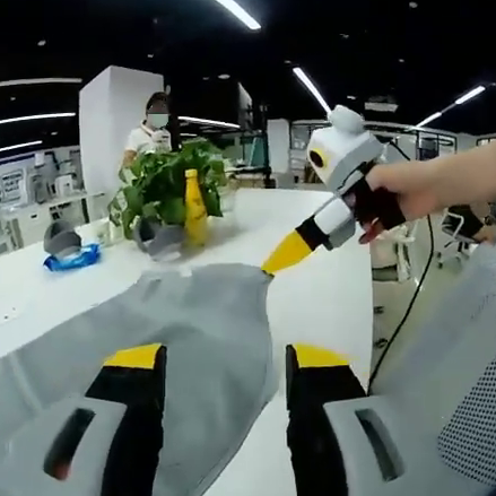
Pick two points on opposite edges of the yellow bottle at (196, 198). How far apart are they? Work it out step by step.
Real size ≈ 19.8 cm
Opposite edges: (195, 244), (197, 171)
Apparent size = √((197 − 195)² + (244 − 171)²) = 73 px
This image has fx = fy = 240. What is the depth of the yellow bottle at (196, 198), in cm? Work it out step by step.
Depth = focal length × real size ÷ apparent size = 240 × 19.8 ÷ 73 = 65.1 cm
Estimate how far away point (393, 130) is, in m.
4.312
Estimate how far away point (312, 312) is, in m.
0.349
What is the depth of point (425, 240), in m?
2.597
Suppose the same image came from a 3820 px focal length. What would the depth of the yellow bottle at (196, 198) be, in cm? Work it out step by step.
Depth = focal length × real size ÷ apparent size = 3820 × 19.8 ÷ 73 = 1036.1 cm
